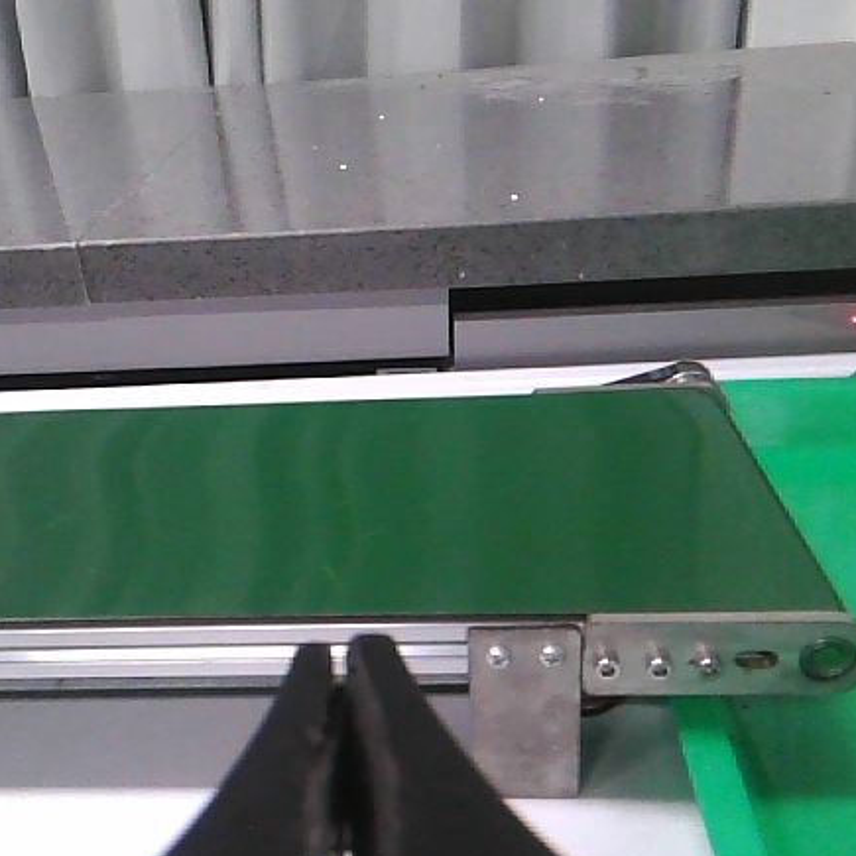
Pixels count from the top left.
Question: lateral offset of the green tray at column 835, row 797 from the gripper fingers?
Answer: Just about 151 millimetres to the right.

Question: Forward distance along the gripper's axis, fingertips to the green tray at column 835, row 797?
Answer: 149 millimetres more.

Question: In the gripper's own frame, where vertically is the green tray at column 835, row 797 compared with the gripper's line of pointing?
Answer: 136 millimetres down in the tool frame.

